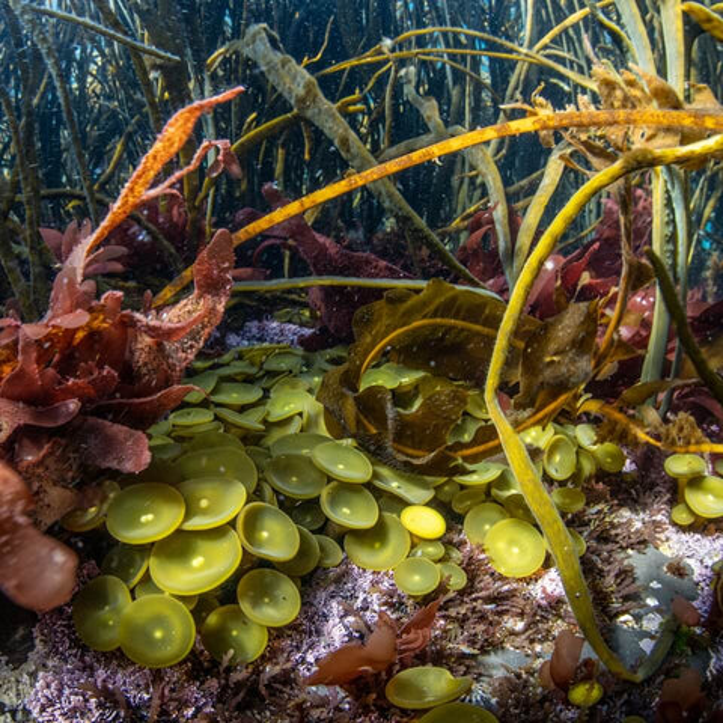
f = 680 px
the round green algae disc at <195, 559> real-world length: 3.4 cm.
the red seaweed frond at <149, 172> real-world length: 9.0 cm.
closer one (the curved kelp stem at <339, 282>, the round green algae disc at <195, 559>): The round green algae disc.
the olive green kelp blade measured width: 9.7 cm.
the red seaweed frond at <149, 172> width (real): 1.3 cm.
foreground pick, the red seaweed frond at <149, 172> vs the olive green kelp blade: The red seaweed frond.
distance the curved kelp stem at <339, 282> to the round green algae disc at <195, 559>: 18.2 cm.
